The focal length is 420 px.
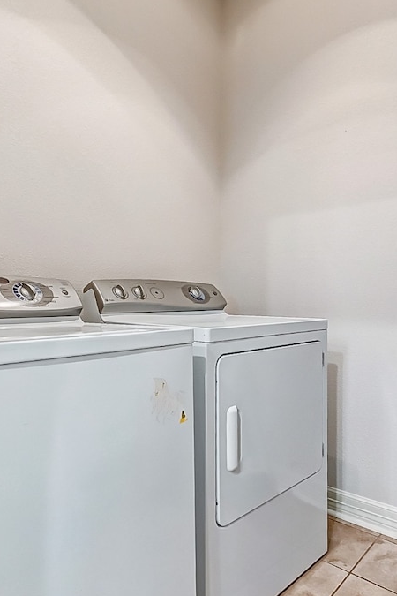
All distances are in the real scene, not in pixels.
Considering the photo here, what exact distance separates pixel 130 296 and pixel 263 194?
3.11ft

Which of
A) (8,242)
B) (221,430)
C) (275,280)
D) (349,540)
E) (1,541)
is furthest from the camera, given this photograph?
(275,280)

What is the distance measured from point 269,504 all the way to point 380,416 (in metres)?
0.70

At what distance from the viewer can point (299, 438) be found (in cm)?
135

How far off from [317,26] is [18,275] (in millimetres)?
1656

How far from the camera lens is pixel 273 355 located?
123 centimetres

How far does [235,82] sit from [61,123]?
3.56 feet

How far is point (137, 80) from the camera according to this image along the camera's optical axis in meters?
1.73

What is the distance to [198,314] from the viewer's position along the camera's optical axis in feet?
5.40

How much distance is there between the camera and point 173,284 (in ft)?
5.40

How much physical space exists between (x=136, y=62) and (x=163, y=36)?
25 cm

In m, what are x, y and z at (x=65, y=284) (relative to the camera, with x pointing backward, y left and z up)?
(-1.29, 0.42, 0.04)

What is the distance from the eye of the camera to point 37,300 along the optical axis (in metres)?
1.16

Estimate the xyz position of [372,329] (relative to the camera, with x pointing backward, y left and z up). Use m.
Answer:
(-1.70, -0.69, -0.13)

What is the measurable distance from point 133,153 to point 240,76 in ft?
2.71

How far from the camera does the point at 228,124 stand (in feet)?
7.15

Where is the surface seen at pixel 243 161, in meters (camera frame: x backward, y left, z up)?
(-2.11, -0.23, 0.69)

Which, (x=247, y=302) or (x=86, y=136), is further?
(x=247, y=302)

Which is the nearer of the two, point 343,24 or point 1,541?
point 1,541

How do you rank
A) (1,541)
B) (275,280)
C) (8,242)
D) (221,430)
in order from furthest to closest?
(275,280) → (8,242) → (221,430) → (1,541)

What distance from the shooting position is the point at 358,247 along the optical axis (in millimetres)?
1730

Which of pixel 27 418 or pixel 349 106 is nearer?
pixel 27 418

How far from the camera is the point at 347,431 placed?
1.76 metres
